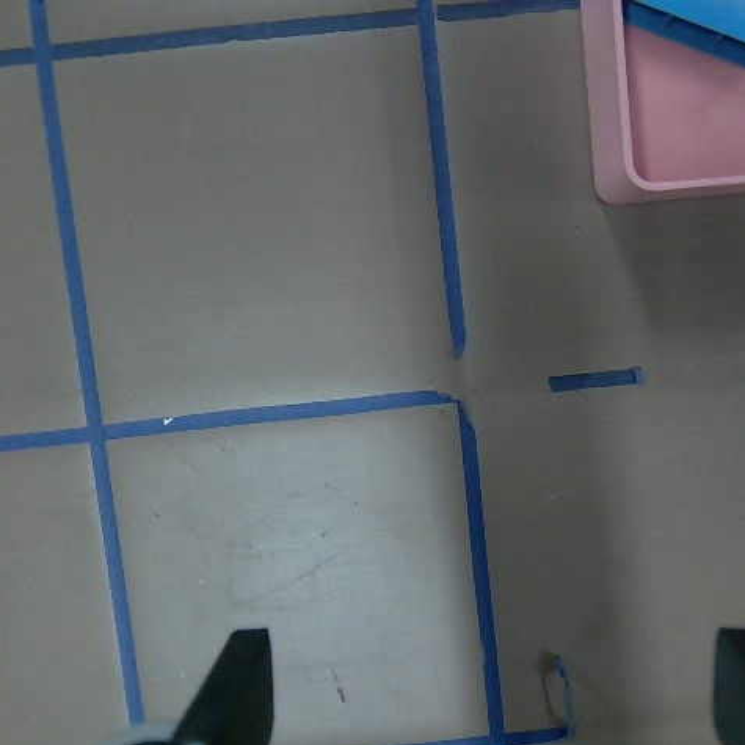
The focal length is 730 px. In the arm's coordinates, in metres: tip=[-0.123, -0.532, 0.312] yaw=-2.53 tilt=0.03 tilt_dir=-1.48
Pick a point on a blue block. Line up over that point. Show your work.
Blue block: pixel (739, 32)
Where the gripper would land: (453, 429)
Offset right in the picture ≈ 0.170 m
Offset up in the picture ≈ 0.241 m
Picture right, in the arm's axes = (cos(yaw), sin(yaw)) = (cos(-2.53), sin(-2.53)) = (-0.819, -0.574)
Picture up, in the arm's axes = (-sin(yaw), cos(yaw)) = (0.574, -0.819)
Move = offset right × picture right + offset up × picture up = 0.170 × (-0.819, -0.574) + 0.241 × (0.574, -0.819) = (-0.001, -0.295) m
Goal = tip + move = (-0.123, -0.532) + (-0.001, -0.295) = (-0.124, -0.827) m
Length of the move = √((-0.001)² + (-0.295)²) = 0.295 m
Lined up to begin with (within 0.02 m)? 0.295 ≥ 0.02, so no
